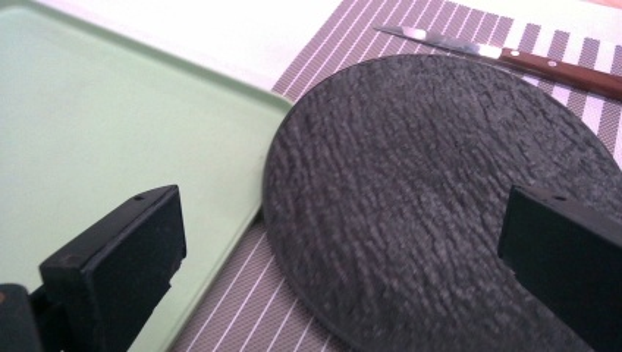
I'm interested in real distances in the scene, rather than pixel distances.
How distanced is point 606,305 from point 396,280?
112 mm

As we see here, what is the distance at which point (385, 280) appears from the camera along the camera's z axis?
0.559 feet

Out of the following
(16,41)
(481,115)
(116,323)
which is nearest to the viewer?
(116,323)

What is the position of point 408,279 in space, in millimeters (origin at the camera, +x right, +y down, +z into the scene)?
(53, 56, 171)

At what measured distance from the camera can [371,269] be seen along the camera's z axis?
17.4 centimetres

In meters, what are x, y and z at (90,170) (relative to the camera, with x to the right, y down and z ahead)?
(-0.160, -0.003, 0.230)

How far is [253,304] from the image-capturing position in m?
0.18

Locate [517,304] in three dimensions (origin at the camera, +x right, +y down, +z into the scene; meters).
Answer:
(0.106, 0.066, 0.162)

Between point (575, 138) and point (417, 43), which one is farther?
point (417, 43)

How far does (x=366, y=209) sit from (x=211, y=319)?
10.8cm

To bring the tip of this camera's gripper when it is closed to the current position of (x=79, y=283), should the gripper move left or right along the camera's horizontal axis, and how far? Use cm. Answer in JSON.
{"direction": "left", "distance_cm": 4.9}

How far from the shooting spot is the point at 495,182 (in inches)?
7.75

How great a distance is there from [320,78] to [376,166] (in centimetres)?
9.9

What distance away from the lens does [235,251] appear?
0.646 ft

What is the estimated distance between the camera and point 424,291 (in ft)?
0.55

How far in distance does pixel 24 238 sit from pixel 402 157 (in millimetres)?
253

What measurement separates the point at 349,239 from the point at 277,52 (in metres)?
0.18

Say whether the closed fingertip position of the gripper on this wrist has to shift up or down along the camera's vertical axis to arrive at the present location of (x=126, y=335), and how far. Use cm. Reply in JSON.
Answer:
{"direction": "down", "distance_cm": 2.7}

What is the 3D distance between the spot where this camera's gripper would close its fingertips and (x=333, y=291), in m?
0.07

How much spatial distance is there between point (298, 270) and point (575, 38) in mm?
299

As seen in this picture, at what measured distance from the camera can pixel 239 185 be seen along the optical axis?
21.8 centimetres

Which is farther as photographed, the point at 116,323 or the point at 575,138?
the point at 575,138

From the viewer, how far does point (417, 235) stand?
7.24 inches

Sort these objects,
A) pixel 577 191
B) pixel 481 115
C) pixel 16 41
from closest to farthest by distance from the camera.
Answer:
pixel 577 191, pixel 481 115, pixel 16 41

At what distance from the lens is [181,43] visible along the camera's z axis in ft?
0.96

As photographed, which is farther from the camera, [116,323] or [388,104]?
[388,104]

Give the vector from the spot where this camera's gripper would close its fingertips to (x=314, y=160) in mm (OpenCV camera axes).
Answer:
(-6, -16, 92)
